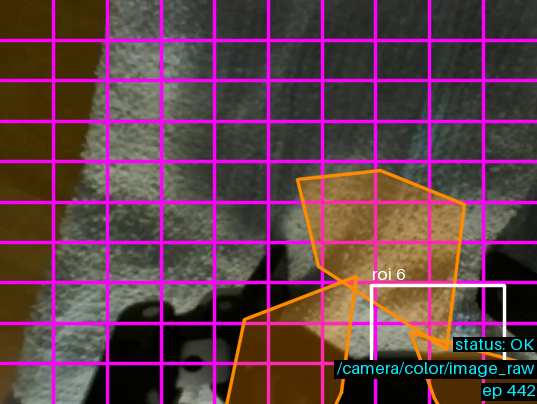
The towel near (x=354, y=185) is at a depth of 13.7 centimeters.
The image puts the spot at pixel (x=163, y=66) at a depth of 13.6 centimeters.
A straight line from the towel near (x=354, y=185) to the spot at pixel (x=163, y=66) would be 7.3 centimeters long.
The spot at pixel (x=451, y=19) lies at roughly 12.2 centimeters from the camera.
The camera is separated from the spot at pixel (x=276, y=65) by 13.2 centimeters.
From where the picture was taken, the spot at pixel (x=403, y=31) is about 12.6 centimeters away.
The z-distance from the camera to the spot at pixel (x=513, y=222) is 13.4 centimeters.
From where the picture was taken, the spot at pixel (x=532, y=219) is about 13.3 centimeters away.
